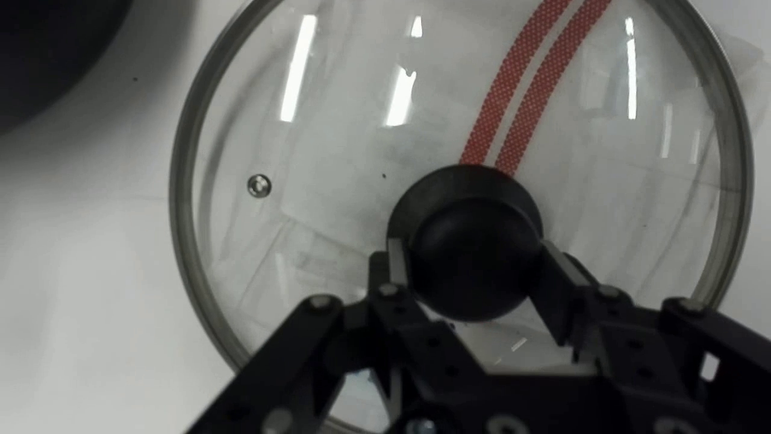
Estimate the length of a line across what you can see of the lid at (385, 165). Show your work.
True size: about 26.0 cm
Endpoints: (171, 193), (745, 119)
Apparent size = sqrt((745 - 171)^2 + (193 - 119)^2) = 579 px
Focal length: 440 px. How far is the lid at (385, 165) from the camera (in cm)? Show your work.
Depth = focal length * true size / apparent size = 440 * 26.0 / 579 = 19.8 cm
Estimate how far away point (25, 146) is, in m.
0.224
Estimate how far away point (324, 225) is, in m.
0.215
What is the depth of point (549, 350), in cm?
22.5
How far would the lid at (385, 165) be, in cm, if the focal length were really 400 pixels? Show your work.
Depth = focal length * true size / apparent size = 400 * 26.0 / 579 = 18.0 cm
